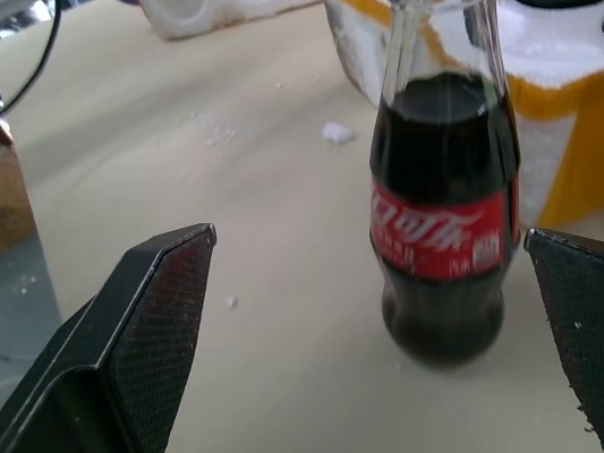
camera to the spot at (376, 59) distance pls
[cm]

It's about 30.0 cm away.

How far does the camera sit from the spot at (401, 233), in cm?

15.5 cm from the camera.

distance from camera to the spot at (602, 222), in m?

Approximately 0.237 m.

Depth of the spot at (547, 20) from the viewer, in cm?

Somewhere near 26.3 cm.

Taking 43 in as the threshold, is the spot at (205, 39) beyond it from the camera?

No.

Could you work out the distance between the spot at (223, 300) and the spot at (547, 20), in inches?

Around 10.1 in.

